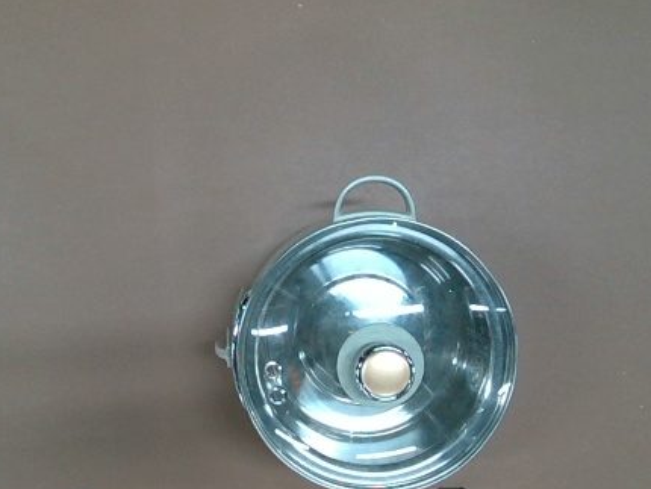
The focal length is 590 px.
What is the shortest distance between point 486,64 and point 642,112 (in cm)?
17.6

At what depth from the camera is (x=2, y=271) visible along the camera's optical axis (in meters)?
0.610

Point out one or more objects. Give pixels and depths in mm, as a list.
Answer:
- pot (383, 361): 449 mm

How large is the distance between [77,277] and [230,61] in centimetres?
28.0

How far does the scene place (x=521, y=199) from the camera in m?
0.638

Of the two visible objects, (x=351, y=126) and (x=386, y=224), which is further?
(x=351, y=126)

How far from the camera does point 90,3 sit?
0.615 meters

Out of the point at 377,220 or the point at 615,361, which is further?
the point at 615,361

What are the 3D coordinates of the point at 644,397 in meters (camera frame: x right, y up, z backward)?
(0.351, -0.169, -0.644)

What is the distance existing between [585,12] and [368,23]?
22.9 cm

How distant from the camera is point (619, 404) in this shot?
64.3 cm

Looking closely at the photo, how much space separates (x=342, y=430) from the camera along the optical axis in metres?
0.566

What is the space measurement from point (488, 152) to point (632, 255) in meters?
0.193

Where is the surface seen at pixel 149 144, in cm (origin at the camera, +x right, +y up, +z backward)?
(-18.6, 10.5, -61.8)

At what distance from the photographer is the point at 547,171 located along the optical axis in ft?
2.097

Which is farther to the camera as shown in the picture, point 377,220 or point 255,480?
point 255,480

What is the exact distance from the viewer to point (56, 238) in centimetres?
61.3

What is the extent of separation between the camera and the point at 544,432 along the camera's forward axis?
25.14 inches
